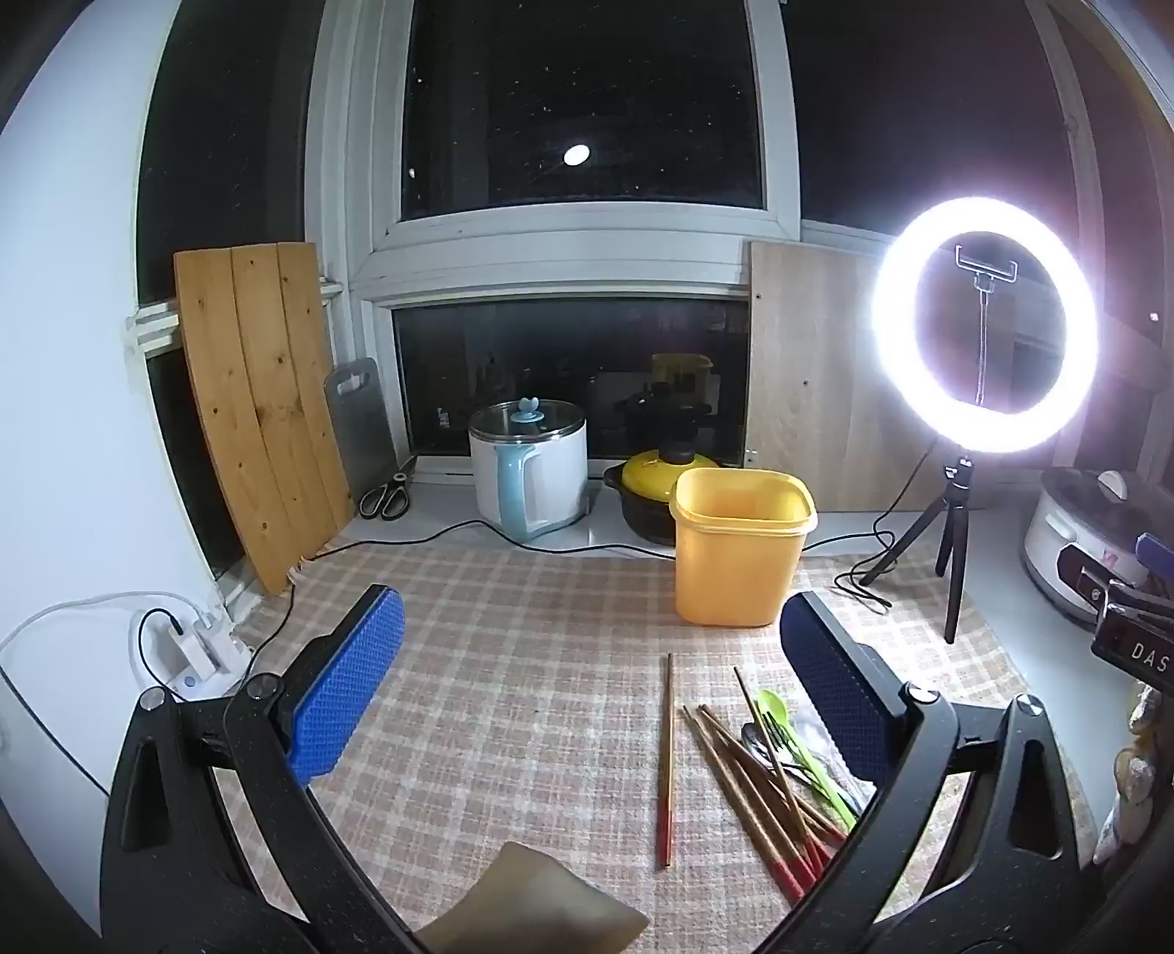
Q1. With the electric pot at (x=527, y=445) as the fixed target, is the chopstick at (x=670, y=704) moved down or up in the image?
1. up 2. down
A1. 1. up

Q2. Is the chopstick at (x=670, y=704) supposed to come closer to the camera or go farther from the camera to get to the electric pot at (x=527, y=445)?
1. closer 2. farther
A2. 2. farther

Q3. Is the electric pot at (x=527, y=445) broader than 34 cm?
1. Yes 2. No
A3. 2. No

